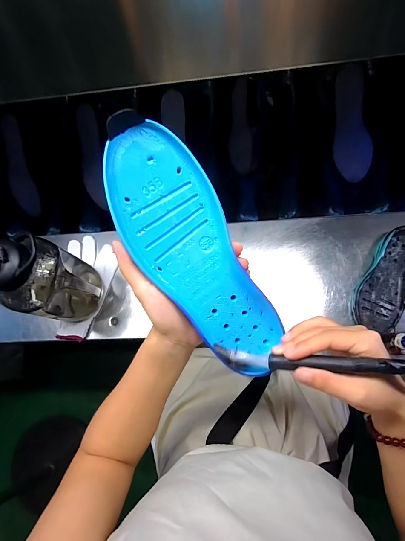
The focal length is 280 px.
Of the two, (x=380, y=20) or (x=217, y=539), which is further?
(x=380, y=20)

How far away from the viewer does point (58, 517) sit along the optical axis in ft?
0.685

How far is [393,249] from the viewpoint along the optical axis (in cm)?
50.5

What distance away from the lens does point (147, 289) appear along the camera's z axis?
0.825 feet

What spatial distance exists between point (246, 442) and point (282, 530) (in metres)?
0.183

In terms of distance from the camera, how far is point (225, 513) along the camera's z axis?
18.1cm

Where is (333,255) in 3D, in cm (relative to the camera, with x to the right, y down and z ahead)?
(26.1, -2.3, 54.2)

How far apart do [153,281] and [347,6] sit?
0.625m

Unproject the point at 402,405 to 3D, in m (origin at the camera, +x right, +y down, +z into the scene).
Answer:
(0.175, 0.119, 0.213)

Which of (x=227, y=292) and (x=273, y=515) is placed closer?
(x=273, y=515)

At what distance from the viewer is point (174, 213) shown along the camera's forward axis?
25.5 cm

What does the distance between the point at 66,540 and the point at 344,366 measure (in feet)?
0.848

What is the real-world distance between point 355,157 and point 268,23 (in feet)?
0.981

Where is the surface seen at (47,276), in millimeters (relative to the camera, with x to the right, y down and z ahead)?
(-248, 17, 467)

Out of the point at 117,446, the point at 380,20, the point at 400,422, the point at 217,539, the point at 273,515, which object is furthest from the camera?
the point at 380,20

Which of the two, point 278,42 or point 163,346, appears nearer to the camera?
point 163,346

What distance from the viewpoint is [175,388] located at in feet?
1.635

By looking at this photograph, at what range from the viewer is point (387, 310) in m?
0.477

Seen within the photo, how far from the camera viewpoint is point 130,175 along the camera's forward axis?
0.242 metres

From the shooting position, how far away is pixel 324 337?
22.1 cm

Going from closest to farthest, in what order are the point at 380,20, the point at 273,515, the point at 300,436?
the point at 273,515, the point at 300,436, the point at 380,20

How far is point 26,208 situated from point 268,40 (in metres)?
0.652

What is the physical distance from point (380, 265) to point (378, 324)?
0.110m
